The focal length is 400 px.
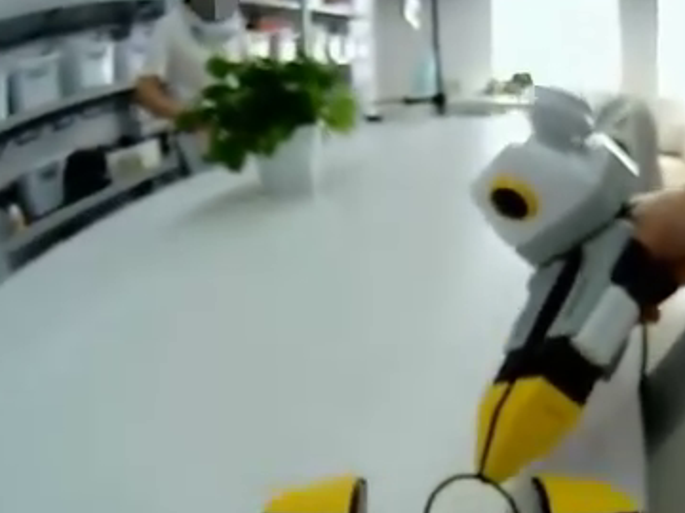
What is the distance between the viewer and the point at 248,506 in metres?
0.201

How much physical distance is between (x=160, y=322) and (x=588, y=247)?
416mm

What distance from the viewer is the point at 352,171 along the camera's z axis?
0.925 meters

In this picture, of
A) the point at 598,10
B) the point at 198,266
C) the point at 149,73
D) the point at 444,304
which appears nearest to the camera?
the point at 444,304

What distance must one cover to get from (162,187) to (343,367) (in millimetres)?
2778

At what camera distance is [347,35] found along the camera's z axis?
403.8 centimetres

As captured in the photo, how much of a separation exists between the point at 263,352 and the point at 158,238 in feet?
1.563

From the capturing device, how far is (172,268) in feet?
1.824

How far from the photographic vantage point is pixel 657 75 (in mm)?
3532

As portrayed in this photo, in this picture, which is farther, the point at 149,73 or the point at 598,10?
the point at 598,10

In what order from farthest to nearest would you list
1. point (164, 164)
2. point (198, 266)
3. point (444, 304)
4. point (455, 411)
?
point (164, 164), point (198, 266), point (444, 304), point (455, 411)

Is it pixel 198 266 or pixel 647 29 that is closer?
pixel 198 266

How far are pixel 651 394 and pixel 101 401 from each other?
453 millimetres

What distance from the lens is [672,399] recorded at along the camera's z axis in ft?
0.632

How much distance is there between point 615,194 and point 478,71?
17.659ft

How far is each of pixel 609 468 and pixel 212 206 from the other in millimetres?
839

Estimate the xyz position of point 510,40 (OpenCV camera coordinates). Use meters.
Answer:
(1.977, -2.852, 4.373)

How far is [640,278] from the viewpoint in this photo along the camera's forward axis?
0.144 metres

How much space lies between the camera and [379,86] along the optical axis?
16.740ft

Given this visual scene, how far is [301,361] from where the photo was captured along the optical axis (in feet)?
1.048

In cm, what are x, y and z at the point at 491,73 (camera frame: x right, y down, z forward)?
(179.9, -243.7, 463.4)

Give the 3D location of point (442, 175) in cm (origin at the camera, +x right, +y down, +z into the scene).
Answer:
(19.6, -16.5, 78.9)

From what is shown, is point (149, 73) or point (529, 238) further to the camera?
point (149, 73)
